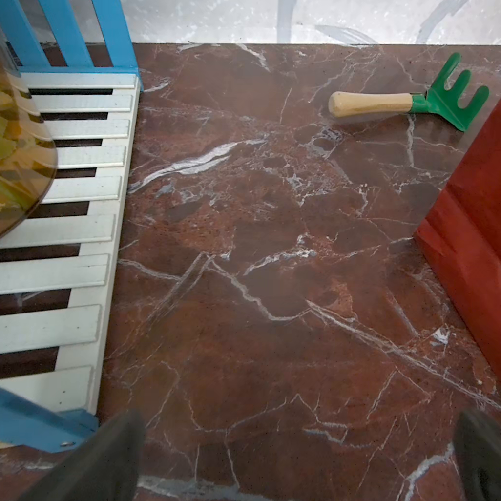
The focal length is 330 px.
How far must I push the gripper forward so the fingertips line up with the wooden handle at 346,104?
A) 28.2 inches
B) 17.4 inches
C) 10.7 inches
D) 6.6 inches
C) 10.7 inches
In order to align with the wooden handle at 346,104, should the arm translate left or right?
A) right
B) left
A) right
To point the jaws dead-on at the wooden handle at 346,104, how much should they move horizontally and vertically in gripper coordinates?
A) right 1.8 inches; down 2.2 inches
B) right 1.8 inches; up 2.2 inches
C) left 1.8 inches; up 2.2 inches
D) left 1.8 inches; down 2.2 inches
B) right 1.8 inches; up 2.2 inches
